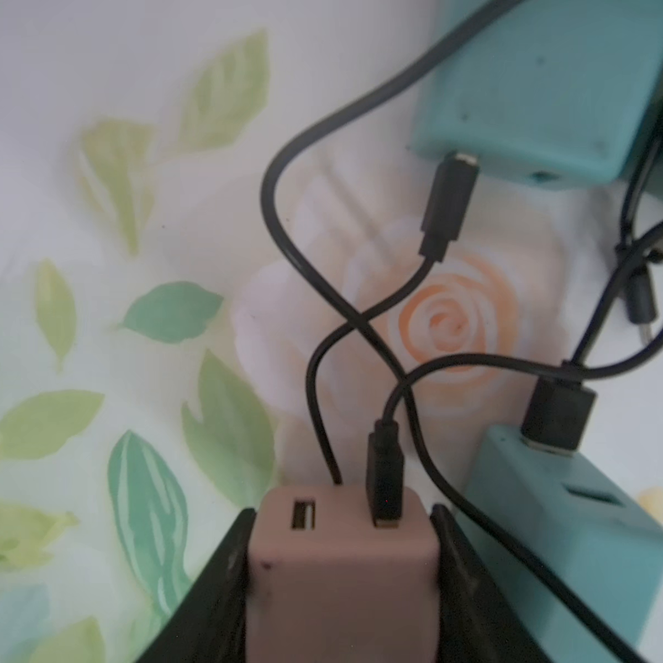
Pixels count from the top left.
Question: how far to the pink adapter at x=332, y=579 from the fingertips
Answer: roughly 23 mm

